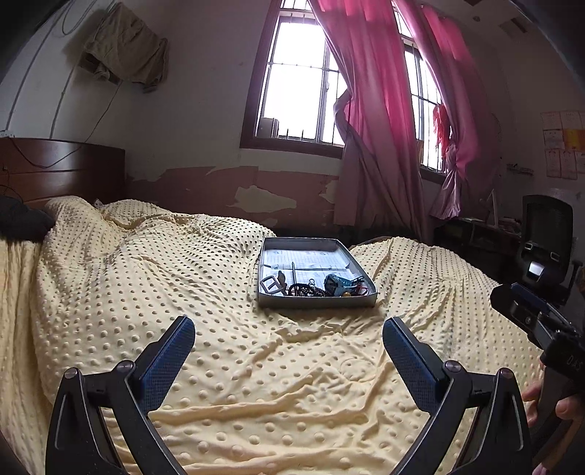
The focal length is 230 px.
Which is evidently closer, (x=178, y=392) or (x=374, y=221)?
(x=178, y=392)

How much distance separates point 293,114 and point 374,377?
1.566 m

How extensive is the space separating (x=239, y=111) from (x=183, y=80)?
0.544m

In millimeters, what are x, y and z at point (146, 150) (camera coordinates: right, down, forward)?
(-1001, -734, 1230)

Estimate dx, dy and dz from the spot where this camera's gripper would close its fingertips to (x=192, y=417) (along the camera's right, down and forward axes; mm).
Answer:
(-92, 120, 27)

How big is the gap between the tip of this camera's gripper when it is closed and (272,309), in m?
0.303

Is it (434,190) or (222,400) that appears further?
(434,190)

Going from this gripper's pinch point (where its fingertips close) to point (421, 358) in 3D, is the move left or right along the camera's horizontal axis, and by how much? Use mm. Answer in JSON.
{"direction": "right", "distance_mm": 53}

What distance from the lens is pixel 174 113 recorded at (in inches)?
46.23

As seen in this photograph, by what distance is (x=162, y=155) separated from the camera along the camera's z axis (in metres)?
1.253

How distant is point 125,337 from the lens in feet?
0.715

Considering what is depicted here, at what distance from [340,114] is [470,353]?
1450 millimetres

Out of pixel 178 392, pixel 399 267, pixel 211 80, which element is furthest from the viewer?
pixel 211 80

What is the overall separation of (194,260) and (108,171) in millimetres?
1202

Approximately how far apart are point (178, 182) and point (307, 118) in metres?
0.979

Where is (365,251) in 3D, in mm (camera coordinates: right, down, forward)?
(264, -10, 746)

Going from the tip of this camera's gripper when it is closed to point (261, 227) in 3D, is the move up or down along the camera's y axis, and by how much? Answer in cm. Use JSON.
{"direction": "up", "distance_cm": 12.9}

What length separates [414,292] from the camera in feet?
1.648

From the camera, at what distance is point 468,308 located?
1.308 feet

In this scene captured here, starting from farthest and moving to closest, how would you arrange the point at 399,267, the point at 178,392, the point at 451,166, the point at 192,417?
the point at 451,166 > the point at 399,267 > the point at 178,392 > the point at 192,417

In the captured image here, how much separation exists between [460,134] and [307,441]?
6.697 ft

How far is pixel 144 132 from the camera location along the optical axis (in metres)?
1.189

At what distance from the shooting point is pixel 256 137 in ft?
4.136

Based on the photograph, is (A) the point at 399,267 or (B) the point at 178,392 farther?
(A) the point at 399,267

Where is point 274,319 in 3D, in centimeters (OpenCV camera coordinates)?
(-2.5, 11.4, 38.6)

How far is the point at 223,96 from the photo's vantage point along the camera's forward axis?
1.168m

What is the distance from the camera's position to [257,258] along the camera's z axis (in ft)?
2.062
